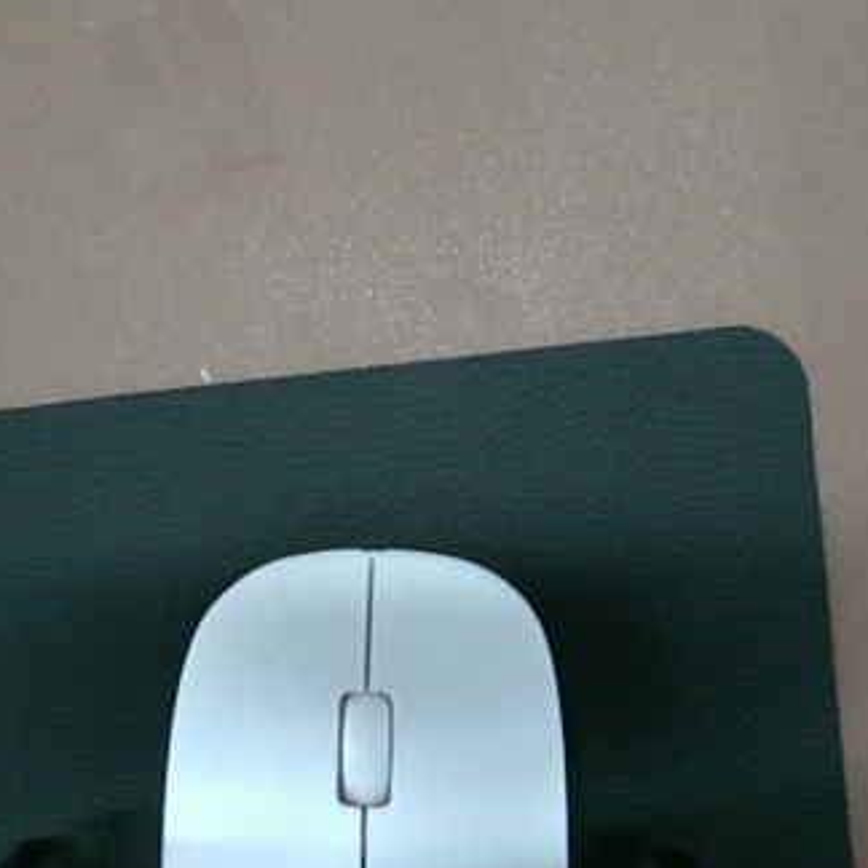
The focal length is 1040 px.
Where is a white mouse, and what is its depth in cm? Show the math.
Position in the image: (365, 866)
Endpoints: (164, 833), (566, 833)
Apparent span = 566 - 164 = 402 px
True span ≈ 5.5 cm
Depth = focal length × true span / apparent span = 1040 × 5.5 / 402 = 14.2 cm
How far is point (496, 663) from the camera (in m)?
0.150
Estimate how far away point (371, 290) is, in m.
0.164
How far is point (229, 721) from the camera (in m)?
0.146
